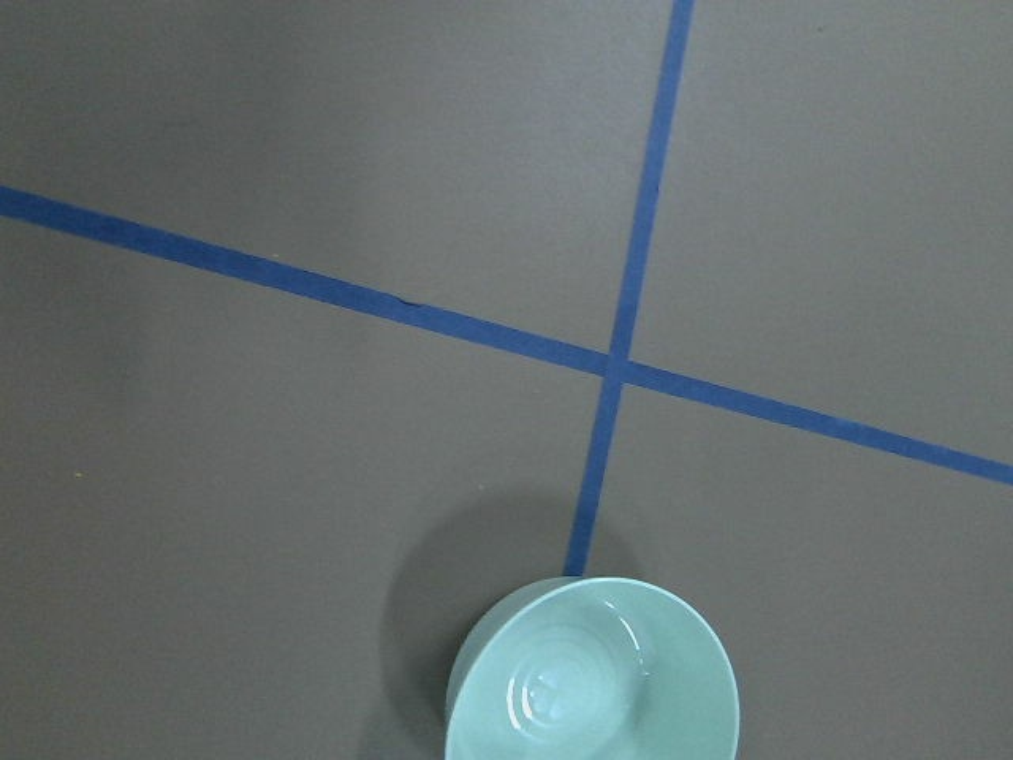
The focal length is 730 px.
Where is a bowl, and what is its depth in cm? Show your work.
Location: (581, 668)
Edges: (453, 668), (730, 668)
Span in pixels = 730 - 453 = 277 px
Real span ~ 10.9 cm
Depth = focal length * real span / span in pixels = 730 * 10.9 / 277 = 28.7 cm
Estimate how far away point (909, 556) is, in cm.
37.3
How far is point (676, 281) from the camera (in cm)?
33.3
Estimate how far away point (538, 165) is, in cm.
31.2
